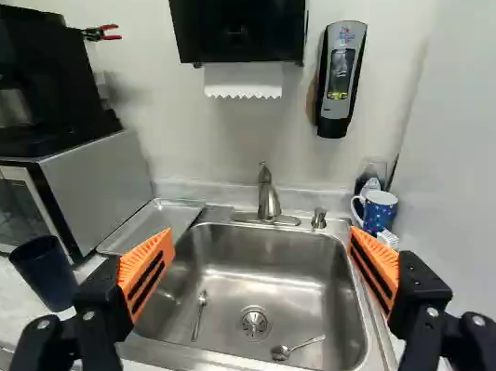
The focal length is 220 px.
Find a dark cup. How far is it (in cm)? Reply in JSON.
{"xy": [40, 261], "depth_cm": 43.7}
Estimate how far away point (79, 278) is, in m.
0.59
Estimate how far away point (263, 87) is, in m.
0.54
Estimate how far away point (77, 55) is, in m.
0.58
